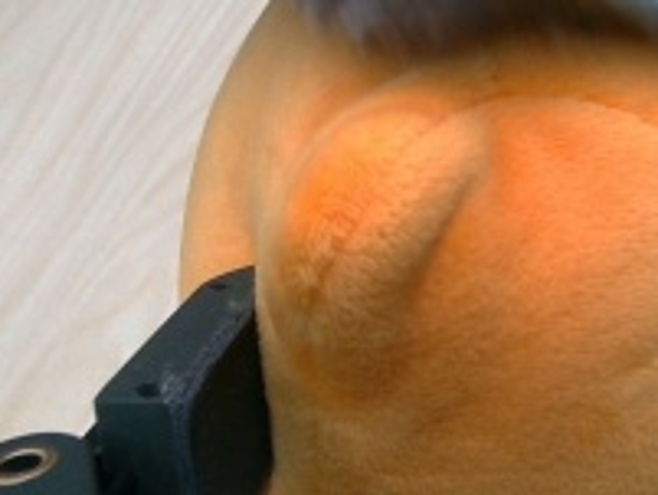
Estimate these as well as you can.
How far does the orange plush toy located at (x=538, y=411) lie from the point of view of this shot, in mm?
Estimated at 67 mm.
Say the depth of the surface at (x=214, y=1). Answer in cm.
The surface at (x=214, y=1) sits about 36 cm away.
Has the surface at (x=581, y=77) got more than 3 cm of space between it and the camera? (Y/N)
Y
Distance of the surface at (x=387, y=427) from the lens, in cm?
Approximately 7 cm.
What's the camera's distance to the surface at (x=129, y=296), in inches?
10 in.
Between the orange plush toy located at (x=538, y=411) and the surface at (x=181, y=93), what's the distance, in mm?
Estimated: 272 mm.
